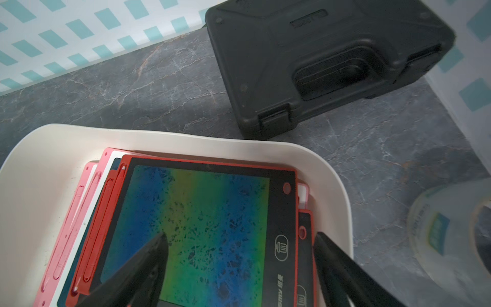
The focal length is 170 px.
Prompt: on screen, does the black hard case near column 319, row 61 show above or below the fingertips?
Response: above

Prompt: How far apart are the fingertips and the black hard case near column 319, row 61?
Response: 0.194 meters

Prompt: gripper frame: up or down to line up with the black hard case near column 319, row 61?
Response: up

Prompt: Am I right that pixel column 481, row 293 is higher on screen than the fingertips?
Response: no

